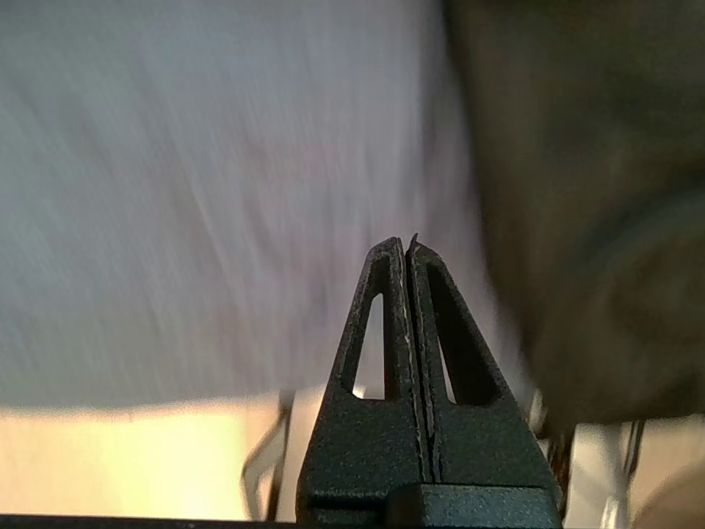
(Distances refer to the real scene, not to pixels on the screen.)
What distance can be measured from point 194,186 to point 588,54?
15.2cm

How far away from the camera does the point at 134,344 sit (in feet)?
0.66

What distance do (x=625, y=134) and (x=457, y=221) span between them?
0.07 metres

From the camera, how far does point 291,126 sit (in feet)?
0.56

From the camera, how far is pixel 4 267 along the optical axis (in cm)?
17.7

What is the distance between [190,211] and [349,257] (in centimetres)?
6.2

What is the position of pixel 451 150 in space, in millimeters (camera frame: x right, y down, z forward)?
(38, -44, 184)

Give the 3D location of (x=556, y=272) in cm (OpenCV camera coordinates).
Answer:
(8.9, 0.3, 20.6)

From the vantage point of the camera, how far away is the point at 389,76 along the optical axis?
0.17 m

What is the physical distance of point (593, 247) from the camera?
0.20 meters

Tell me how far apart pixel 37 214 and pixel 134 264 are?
0.118ft

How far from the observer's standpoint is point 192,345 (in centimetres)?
20.5

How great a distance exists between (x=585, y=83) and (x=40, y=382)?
248 millimetres

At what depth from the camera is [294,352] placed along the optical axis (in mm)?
212

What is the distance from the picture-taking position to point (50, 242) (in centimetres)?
17.5

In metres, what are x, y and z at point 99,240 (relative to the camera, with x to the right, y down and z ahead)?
(-0.093, -0.009, 0.177)

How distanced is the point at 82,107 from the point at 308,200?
0.08m

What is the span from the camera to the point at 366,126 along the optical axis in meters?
0.17
